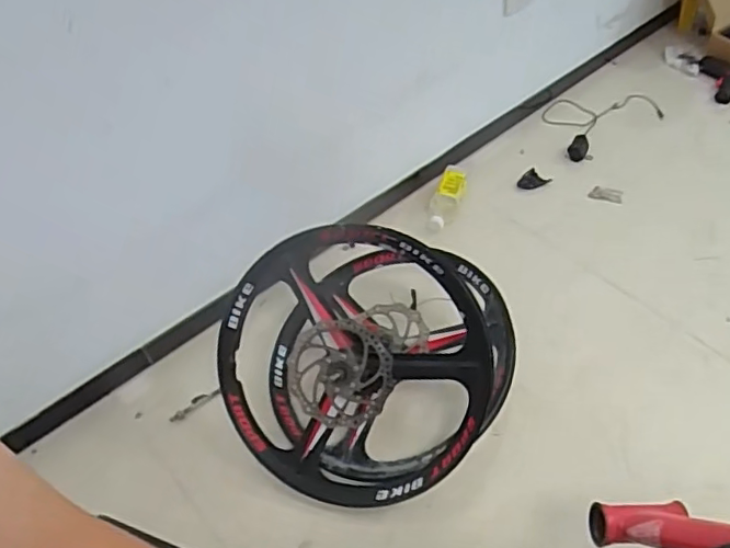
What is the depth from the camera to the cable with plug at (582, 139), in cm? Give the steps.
Edge pixels: (566, 155), (660, 107)
Real size across the view ≈ 25.9 cm
Size in the image = √((660 - 566)² + (155 - 107)²) = 106 px
Focal length ≈ 660 px
Distance = focal length · real size / size in the image = 660 · 25.9 / 106 = 161.3 cm
